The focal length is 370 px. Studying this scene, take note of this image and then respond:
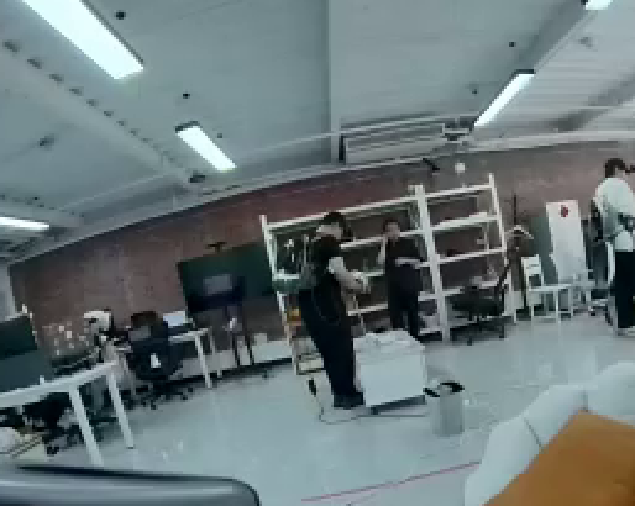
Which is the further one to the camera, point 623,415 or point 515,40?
point 515,40

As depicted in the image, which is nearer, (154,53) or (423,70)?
(154,53)

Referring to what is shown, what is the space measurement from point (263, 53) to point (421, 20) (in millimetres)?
1257

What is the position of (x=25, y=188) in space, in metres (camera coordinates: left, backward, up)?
(3.522, -4.049, 0.900)

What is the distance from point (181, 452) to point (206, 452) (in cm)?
23.4

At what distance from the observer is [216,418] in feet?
10.590

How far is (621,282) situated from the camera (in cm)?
294.0

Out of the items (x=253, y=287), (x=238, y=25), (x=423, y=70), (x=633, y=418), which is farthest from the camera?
(x=253, y=287)

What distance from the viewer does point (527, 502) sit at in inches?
30.71

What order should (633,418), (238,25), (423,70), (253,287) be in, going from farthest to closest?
(253,287)
(423,70)
(238,25)
(633,418)

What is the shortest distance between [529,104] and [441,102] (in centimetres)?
135.9

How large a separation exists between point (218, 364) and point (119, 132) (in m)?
3.174

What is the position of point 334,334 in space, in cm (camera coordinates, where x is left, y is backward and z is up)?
(-12.1, -265.9, -58.8)

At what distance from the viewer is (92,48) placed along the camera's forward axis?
1795 millimetres

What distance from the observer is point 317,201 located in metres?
5.252

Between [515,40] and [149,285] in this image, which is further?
[149,285]

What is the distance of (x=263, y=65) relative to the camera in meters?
3.100

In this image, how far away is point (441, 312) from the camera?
4.552 metres

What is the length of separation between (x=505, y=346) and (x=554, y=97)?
3.362 meters

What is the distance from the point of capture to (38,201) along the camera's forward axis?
453.4cm

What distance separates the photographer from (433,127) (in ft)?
15.644

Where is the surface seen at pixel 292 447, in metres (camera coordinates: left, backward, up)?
(0.185, -2.260, -1.285)

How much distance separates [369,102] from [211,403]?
12.290ft
